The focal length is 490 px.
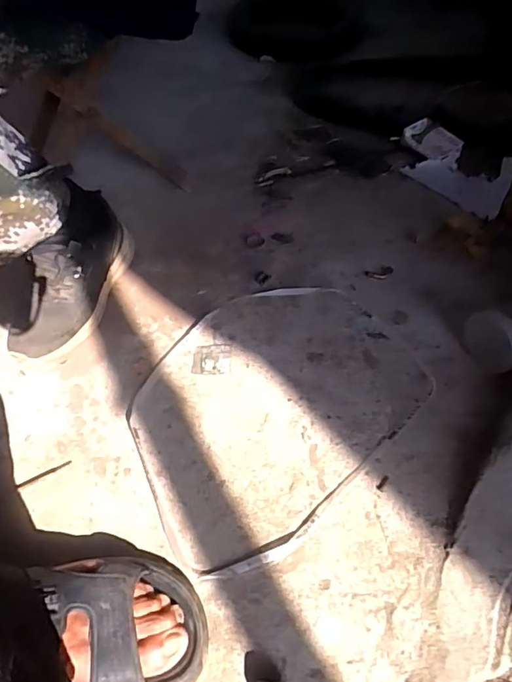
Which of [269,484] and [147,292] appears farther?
[147,292]

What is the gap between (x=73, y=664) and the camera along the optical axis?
402 mm

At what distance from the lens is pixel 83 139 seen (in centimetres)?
90.4

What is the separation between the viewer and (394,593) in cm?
49.1

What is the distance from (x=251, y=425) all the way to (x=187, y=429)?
79 mm

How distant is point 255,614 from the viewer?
0.479 m

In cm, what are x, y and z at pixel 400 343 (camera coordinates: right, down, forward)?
(20.0, 0.4, 67.9)

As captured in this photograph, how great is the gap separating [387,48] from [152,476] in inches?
49.87

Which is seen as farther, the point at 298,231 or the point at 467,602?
the point at 298,231

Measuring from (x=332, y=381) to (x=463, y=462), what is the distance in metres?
0.181

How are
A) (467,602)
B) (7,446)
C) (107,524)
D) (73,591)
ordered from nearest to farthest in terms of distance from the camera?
(73,591) → (467,602) → (107,524) → (7,446)

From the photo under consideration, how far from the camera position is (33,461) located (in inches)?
22.50

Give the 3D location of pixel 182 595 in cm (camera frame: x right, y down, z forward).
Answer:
(-6.9, 24.0, 46.2)

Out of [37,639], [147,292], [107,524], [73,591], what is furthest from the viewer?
[147,292]

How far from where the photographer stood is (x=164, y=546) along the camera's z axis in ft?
1.686

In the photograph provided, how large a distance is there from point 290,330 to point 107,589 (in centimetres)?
39.1

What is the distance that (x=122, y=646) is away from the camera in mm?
415

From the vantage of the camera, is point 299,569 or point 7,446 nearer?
point 299,569

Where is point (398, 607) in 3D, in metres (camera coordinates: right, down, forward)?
(0.140, 0.262, 0.483)

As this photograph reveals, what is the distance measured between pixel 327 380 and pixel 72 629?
0.389 meters

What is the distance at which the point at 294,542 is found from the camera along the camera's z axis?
515 mm

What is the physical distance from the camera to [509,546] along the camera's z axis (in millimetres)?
500

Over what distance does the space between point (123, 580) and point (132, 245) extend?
54.2 cm
